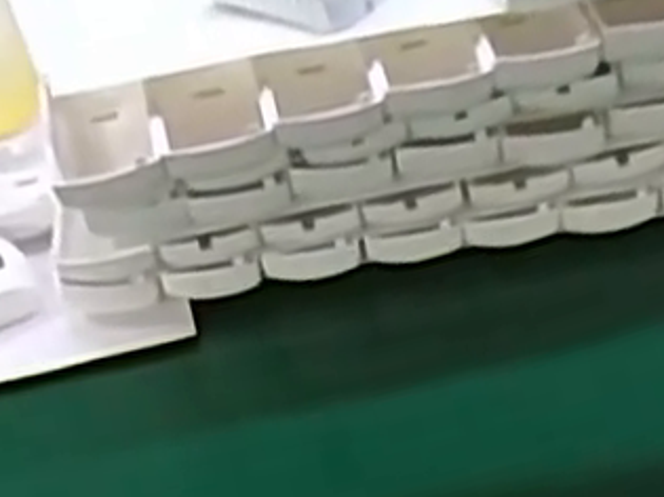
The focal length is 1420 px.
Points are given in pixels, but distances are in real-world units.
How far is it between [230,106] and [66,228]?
0.079 metres

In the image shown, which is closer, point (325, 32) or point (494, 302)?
point (325, 32)

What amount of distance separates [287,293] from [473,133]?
10.3cm

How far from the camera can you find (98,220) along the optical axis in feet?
1.764

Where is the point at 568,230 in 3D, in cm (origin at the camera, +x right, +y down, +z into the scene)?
(9.4, -0.7, 56.2)

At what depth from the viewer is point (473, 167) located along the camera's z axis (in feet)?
1.751

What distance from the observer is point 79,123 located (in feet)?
1.739

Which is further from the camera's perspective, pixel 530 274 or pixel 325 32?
pixel 530 274

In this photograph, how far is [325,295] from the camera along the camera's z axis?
0.571 meters

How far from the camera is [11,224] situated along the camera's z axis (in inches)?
23.43

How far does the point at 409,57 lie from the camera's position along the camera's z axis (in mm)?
528

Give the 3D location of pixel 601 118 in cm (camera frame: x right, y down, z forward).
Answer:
(10.0, -4.8, 52.8)

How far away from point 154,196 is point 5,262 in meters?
0.093

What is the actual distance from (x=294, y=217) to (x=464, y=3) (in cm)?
10.2

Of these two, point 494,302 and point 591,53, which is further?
point 494,302

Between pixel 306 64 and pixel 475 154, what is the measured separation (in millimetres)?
71

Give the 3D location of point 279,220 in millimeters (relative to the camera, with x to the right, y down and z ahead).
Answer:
(-20, -11, 539)

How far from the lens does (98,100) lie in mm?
532

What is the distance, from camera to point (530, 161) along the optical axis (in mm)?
533

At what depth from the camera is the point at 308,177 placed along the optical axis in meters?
0.534

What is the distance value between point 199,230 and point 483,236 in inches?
4.46
